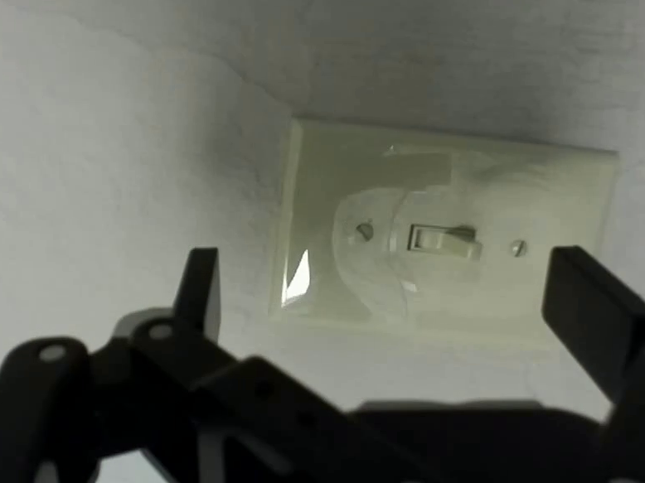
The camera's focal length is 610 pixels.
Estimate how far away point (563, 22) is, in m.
0.22
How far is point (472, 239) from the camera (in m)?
0.23
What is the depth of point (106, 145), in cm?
22.6
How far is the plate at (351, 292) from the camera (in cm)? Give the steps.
Actual span ≈ 8.0 cm
Edges: (434, 338), (455, 137)
Span in pixels = √((455 - 434)² + (338 - 137)²) = 202 px
Depth = focal length × actual span / span in pixels = 610 × 8.0 / 202 = 24.2 cm
